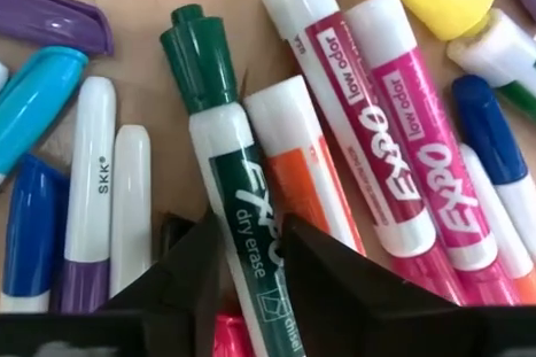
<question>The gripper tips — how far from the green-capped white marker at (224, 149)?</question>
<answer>1.1in</answer>
